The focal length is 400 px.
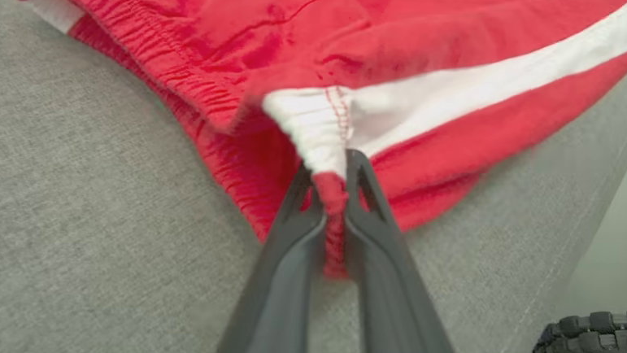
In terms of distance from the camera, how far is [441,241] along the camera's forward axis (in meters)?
0.181

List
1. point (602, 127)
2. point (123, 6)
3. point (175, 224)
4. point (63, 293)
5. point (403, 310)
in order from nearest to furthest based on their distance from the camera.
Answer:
point (403, 310)
point (63, 293)
point (175, 224)
point (123, 6)
point (602, 127)

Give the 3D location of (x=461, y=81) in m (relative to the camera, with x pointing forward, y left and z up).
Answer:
(0.155, -0.060, 0.038)

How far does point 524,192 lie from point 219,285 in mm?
168

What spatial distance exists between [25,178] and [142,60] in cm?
6.2

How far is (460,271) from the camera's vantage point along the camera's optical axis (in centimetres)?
17.9

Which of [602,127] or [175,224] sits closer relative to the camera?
[175,224]

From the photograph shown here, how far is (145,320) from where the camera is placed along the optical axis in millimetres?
132

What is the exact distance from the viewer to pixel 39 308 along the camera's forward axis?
125mm

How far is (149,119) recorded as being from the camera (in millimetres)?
166

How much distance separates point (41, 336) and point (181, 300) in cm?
4.1

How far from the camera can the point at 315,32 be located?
207mm

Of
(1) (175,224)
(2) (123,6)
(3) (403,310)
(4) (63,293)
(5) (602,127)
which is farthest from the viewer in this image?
(5) (602,127)

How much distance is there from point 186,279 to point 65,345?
0.039 m

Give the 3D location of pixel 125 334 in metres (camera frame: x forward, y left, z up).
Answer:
(0.129, 0.059, -0.049)

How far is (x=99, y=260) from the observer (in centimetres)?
13.6

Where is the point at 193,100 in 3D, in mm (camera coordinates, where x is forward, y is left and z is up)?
(155, 47, 30)

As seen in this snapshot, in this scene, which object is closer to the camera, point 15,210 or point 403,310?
point 403,310

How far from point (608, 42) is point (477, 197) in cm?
9.7

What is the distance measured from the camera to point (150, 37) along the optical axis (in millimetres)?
169

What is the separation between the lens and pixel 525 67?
0.544 ft

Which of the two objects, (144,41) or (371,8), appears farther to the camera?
(371,8)

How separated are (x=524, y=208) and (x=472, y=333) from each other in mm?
79
